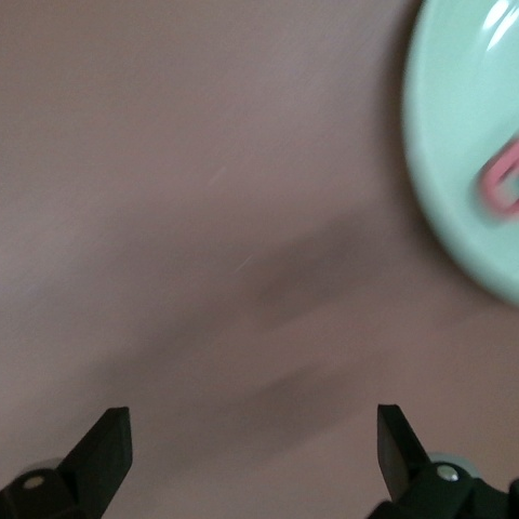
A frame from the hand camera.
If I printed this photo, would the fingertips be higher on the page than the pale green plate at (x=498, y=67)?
No
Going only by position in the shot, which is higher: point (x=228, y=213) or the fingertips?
Point (x=228, y=213)
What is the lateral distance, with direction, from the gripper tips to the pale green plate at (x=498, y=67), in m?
Right by 0.110 m
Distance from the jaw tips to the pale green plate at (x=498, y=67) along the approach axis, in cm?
Approximately 4.0 cm
